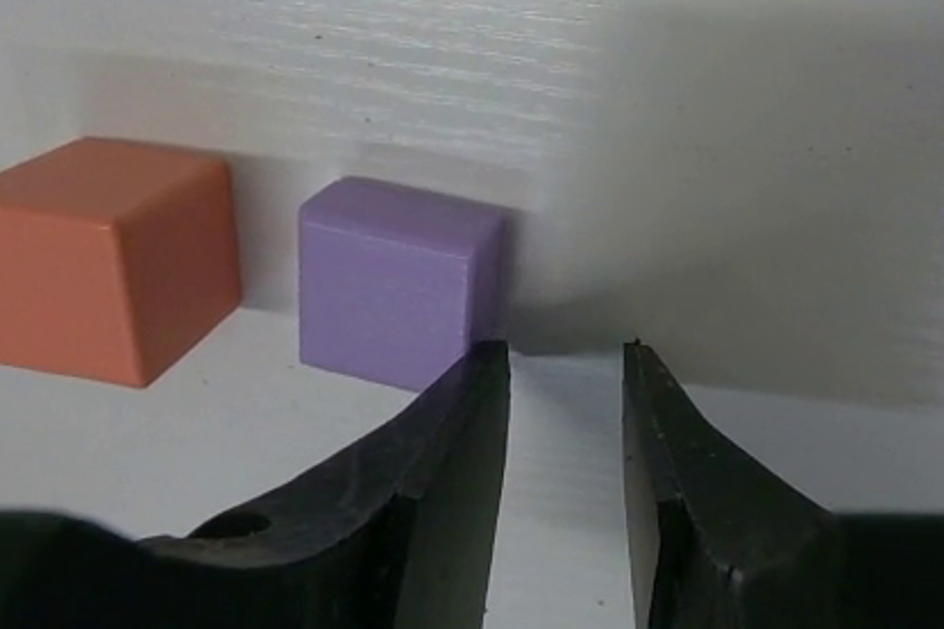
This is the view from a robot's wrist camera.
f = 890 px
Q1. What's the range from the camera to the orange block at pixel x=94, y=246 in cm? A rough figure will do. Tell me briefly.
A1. The orange block at pixel x=94, y=246 appears at a camera distance of 13 cm.

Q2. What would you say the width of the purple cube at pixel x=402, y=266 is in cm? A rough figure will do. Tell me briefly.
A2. The physical width of the purple cube at pixel x=402, y=266 comes out to 3 cm.

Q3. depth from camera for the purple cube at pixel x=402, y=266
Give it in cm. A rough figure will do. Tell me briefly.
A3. The purple cube at pixel x=402, y=266 sits 14 cm from the camera.

